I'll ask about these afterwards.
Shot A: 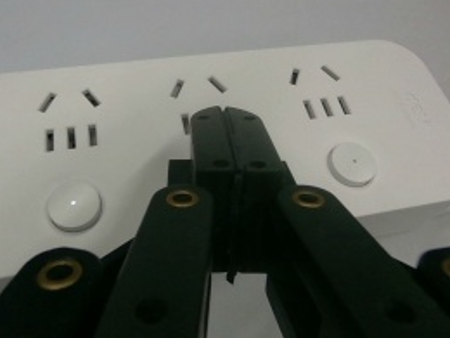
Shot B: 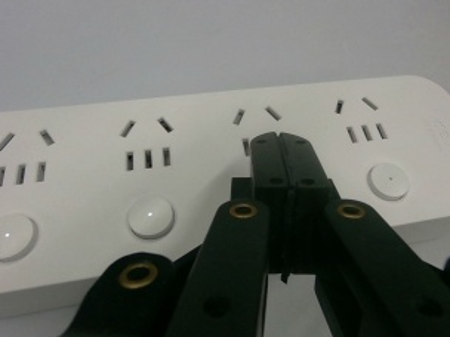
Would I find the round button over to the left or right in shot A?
left
